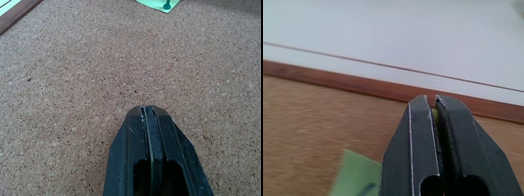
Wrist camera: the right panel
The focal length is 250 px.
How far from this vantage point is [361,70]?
229 mm

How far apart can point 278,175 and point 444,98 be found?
116mm

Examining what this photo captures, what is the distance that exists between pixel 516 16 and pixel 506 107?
18.7cm

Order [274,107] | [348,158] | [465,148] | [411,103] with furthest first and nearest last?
[274,107] → [348,158] → [411,103] → [465,148]

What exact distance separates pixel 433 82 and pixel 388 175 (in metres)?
0.163

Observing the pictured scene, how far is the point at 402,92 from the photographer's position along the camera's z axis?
196 mm

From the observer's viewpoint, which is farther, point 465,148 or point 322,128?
point 322,128

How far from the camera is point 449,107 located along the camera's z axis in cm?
8.1

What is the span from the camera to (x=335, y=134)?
0.170 m

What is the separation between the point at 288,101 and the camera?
192mm

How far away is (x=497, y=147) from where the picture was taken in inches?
2.61

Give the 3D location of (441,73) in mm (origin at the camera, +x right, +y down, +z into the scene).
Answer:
(44, -23, 226)

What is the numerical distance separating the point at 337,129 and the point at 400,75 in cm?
8.0

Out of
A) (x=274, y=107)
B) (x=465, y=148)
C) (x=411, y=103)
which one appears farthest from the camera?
(x=274, y=107)

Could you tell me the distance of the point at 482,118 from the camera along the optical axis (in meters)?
0.182

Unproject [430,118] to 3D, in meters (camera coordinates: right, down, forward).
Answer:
(0.012, 0.006, 0.077)

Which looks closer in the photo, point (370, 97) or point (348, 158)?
point (348, 158)

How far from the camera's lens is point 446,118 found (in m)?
0.076

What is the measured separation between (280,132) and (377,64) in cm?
10.8

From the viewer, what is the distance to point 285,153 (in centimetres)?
16.0

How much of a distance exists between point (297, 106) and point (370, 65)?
3.10 inches

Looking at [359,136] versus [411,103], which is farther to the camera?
[359,136]

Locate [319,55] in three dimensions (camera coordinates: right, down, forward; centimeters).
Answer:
(-7.4, -4.3, 24.8)
